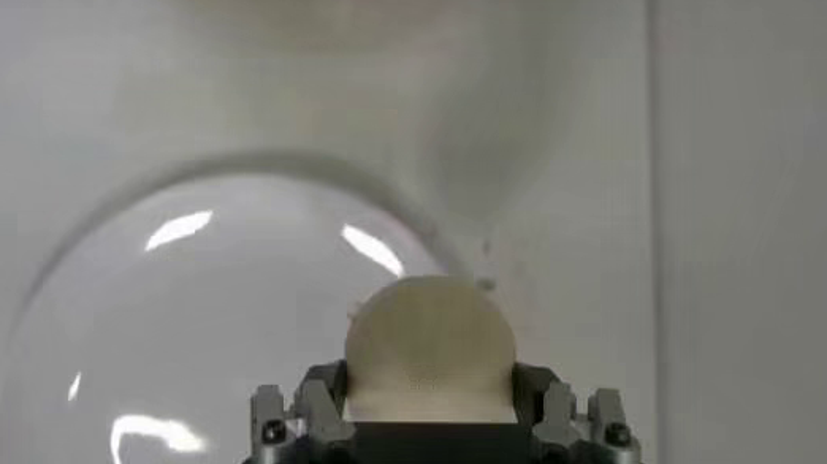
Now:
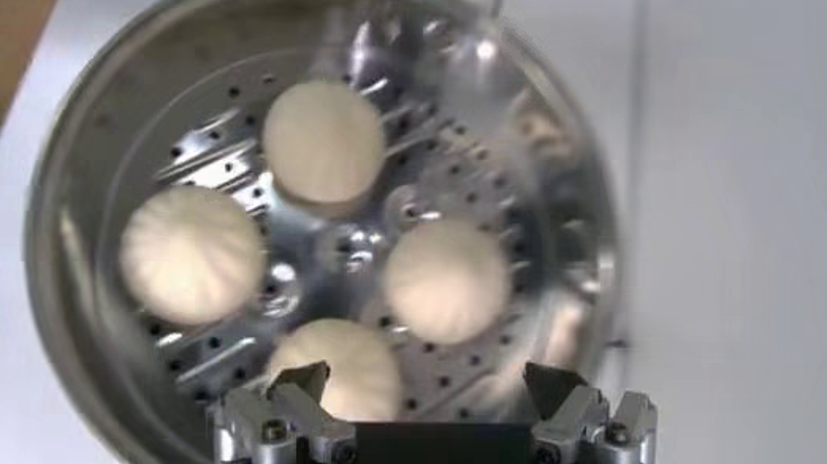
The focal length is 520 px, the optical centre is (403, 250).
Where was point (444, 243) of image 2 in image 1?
out of view
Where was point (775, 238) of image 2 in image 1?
out of view
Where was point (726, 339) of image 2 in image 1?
out of view
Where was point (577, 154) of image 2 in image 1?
out of view
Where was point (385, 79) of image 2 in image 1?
out of view
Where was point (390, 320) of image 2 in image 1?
out of view
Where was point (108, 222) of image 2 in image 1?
out of view
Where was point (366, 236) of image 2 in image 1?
out of view
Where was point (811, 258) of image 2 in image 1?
out of view
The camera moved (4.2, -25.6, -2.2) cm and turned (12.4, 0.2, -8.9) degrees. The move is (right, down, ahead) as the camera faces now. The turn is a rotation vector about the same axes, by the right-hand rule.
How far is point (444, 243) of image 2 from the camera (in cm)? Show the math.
Same point in image 1: out of view, so can't triangulate
Depth by eye ≈ 30.0 cm
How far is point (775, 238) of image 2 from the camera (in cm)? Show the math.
Same point in image 1: out of view, so can't triangulate
Depth by eye ≈ 57.3 cm
